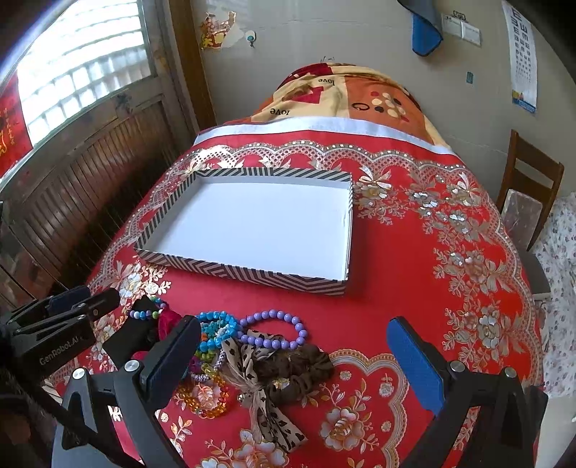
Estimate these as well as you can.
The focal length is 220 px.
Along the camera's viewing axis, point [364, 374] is 0.200 m out.
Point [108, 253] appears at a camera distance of 0.351 m.
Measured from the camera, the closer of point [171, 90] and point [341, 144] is point [341, 144].
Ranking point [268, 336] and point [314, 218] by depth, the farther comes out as point [314, 218].
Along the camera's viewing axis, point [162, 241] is 0.347 m out.
